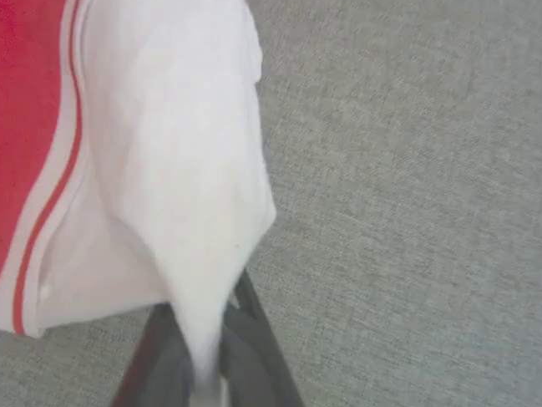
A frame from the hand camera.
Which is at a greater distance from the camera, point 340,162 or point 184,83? point 340,162
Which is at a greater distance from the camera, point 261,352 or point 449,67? point 449,67
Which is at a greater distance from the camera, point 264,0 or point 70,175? point 264,0
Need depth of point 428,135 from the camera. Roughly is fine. 165 mm
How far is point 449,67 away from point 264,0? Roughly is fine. 76 mm
